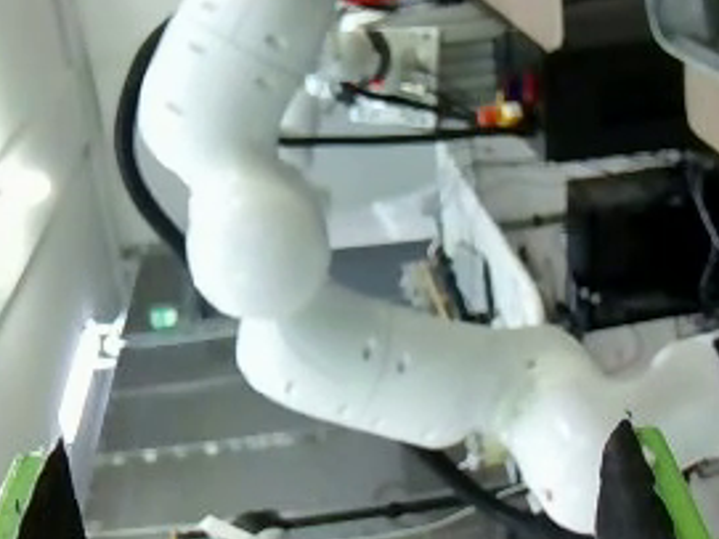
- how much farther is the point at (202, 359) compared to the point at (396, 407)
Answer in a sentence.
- My estimate is 438.6 cm.
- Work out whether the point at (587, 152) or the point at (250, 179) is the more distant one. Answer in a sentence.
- The point at (587, 152) is further away.
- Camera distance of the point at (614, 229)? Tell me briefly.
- Approximately 280.1 cm.
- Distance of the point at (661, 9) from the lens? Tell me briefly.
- Approximately 80.9 cm.
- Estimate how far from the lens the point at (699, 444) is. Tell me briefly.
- Estimated at 81.7 cm.
